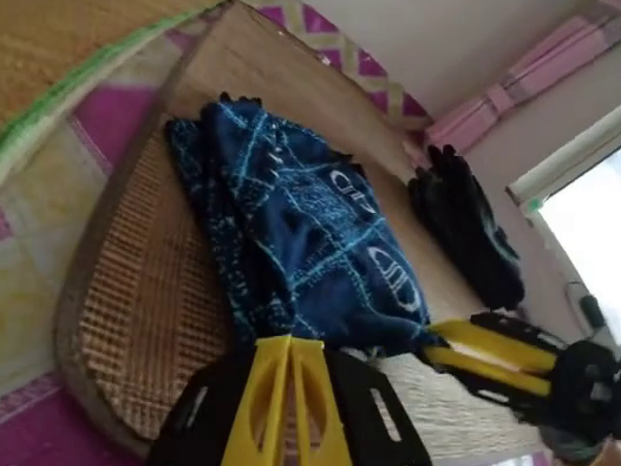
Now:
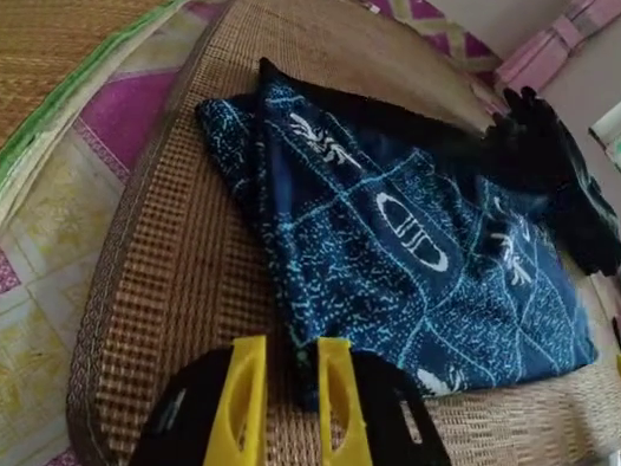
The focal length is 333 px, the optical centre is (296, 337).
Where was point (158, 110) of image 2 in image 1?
[139, 119]
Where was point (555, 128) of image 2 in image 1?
[467, 181]
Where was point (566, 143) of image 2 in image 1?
[476, 195]
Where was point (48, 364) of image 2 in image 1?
[34, 303]
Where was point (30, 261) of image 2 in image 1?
[23, 219]
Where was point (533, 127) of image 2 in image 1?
[448, 180]
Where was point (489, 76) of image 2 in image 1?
[419, 134]
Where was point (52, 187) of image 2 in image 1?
[47, 164]
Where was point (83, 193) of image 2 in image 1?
[73, 175]
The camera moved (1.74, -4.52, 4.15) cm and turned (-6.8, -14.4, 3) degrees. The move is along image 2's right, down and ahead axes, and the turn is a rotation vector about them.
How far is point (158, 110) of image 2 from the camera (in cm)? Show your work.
In image 1: (139, 119)
Lens distortion: too large to triangulate
Depth ≈ 23.1 cm
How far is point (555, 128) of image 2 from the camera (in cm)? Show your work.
In image 1: (467, 181)
Lens distortion: too large to triangulate
Depth ≈ 42.1 cm
